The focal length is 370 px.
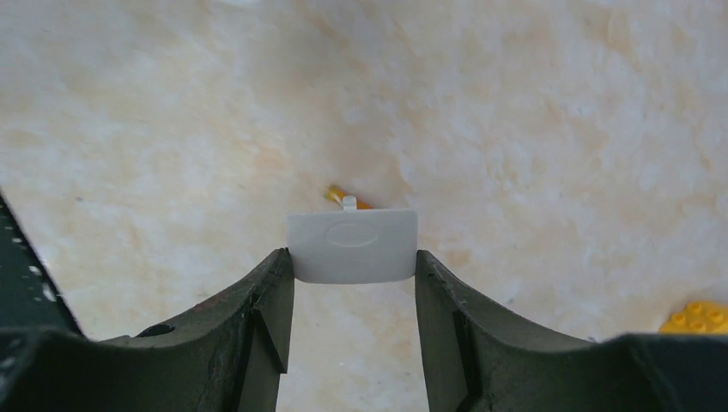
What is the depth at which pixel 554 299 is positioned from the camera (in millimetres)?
300

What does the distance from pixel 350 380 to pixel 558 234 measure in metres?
0.201

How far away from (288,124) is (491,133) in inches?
5.95

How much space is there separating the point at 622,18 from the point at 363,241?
291 mm

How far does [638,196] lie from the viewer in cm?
29.7

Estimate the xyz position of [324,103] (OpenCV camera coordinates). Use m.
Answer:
(-0.028, -0.076, 0.268)

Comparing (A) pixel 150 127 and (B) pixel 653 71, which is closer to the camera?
(A) pixel 150 127

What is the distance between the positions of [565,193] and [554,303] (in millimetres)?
89

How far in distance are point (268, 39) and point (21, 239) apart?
223 mm

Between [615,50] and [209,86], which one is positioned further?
[615,50]

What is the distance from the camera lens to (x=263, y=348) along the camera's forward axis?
9.3 centimetres

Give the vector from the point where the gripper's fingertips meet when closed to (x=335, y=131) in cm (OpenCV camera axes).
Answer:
(-1.7, -7.6, 12.1)

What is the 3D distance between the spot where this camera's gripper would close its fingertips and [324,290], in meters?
0.142

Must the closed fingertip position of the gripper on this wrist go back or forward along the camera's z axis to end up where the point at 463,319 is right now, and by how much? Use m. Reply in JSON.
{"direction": "back", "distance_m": 0.067}

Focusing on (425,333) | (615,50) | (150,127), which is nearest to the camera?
(425,333)

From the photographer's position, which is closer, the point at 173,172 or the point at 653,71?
the point at 173,172

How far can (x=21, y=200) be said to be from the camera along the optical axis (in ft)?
0.839

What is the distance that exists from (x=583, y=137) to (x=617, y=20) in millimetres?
92

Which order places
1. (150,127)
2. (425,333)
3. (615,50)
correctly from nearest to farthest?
(425,333) < (150,127) < (615,50)

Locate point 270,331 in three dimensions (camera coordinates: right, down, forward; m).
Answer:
(-0.025, 0.032, 0.098)

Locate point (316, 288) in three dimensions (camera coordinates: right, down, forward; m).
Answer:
(-0.036, 0.061, 0.281)

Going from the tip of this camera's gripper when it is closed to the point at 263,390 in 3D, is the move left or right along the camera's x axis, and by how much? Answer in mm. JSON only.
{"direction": "left", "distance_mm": 22}

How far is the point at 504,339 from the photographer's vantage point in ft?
0.214

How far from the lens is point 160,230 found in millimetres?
266

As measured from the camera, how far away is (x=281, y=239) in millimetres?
275

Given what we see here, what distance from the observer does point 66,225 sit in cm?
26.0

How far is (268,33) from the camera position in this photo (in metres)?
0.259
